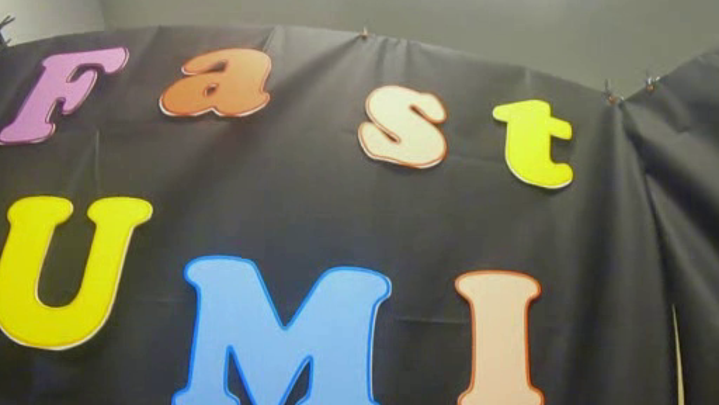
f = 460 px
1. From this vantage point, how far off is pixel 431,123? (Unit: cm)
93.9 centimetres
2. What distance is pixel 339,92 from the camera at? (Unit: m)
0.948 metres
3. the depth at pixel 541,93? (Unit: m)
1.090 metres
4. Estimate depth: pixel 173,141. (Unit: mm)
833 millimetres
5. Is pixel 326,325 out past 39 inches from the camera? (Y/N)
N
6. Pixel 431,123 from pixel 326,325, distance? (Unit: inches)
20.7 inches
